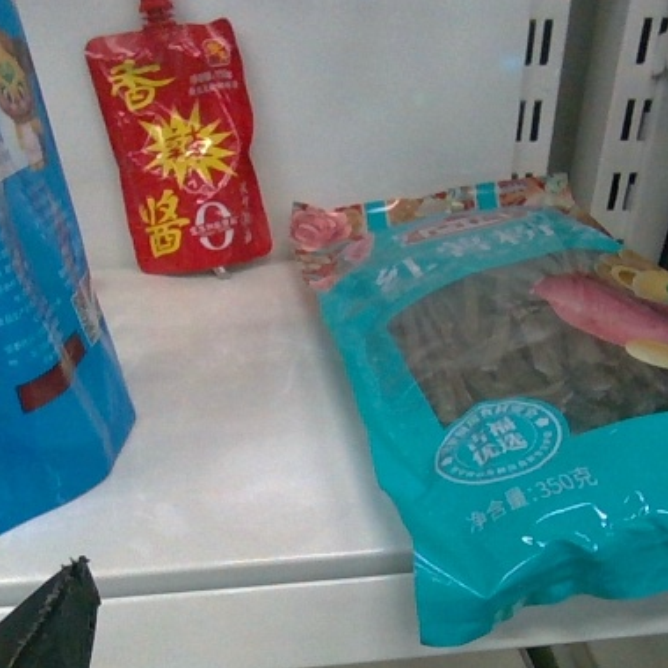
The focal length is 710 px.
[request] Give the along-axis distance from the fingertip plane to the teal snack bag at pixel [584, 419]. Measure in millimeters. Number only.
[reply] 125
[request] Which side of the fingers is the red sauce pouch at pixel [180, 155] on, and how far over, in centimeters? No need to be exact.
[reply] 9 left
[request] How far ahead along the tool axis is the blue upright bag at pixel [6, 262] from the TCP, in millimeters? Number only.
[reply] 137
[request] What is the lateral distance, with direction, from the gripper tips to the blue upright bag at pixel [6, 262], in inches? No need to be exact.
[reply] 4 left
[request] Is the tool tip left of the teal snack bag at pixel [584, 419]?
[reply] Yes
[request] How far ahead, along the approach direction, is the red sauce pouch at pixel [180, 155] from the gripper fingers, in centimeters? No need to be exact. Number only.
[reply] 41
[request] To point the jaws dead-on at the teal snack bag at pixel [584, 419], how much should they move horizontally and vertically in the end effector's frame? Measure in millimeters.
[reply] 79 right, then 40 down
